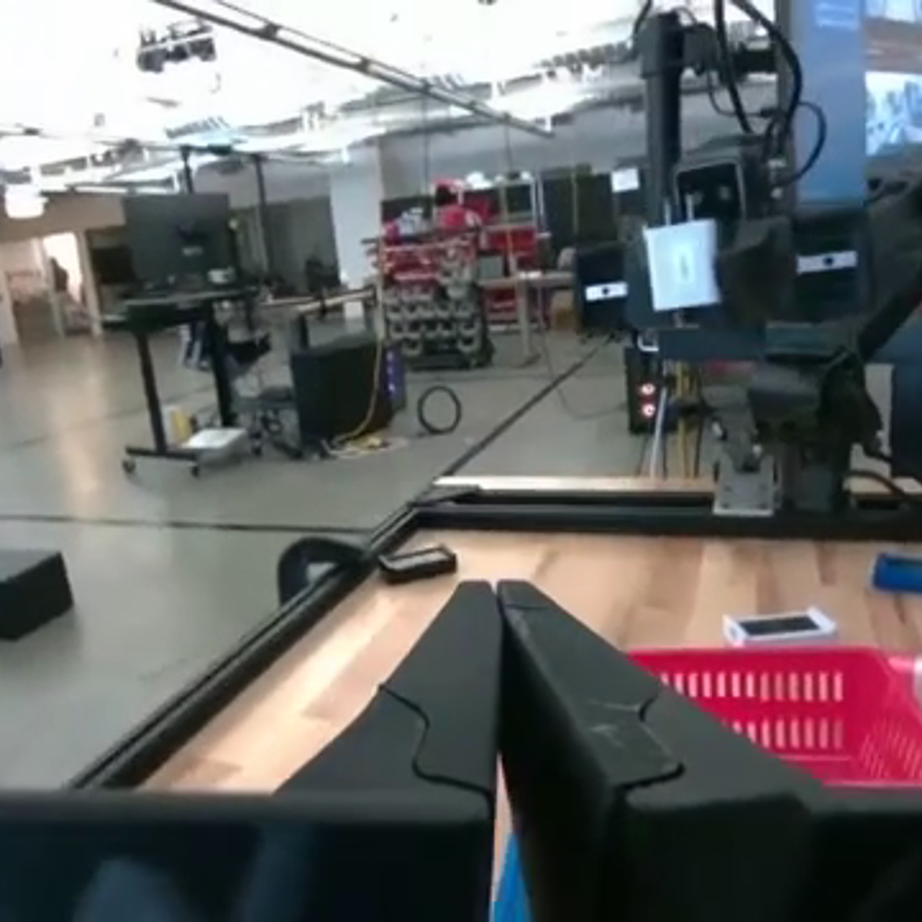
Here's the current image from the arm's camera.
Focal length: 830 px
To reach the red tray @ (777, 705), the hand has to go right.
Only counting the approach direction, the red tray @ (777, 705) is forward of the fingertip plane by 25.6cm.
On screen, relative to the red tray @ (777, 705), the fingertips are higher.
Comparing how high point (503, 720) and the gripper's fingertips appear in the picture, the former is lower.
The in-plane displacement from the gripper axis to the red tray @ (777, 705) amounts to 17.0cm right and 20.0cm down.
